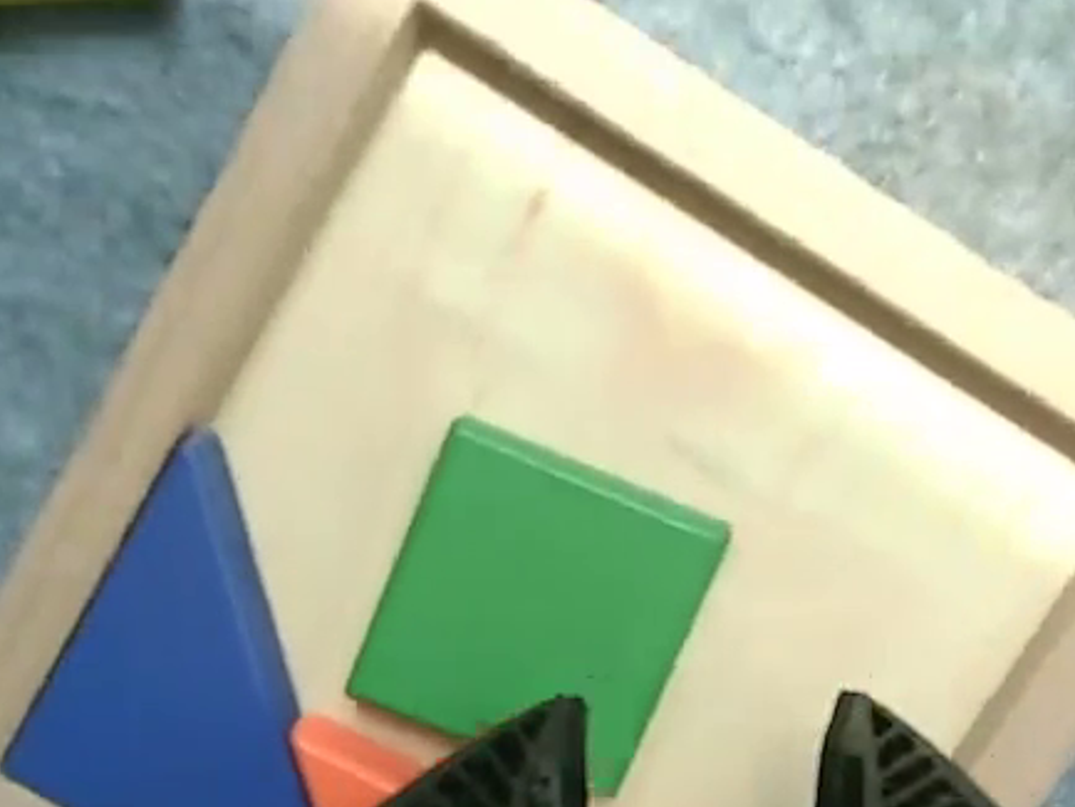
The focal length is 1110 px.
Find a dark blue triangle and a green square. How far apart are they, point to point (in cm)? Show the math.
Dark blue triangle: pixel (149, 719), depth ≈ 13.3 cm
Green square: pixel (541, 597), depth ≈ 13.1 cm
Offset in the image plane ≈ 4.9 cm
Depth offset = 13.3 − 13.1 = 0.2 cm
Distance = √(offset in the image plane² + depth offset²) = √(4.9² + 0.2²) = 4.9 cm
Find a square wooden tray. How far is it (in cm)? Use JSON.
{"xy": [833, 243], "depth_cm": 12.6}
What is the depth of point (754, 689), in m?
0.140
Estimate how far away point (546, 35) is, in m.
0.123
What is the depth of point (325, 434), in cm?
13.5
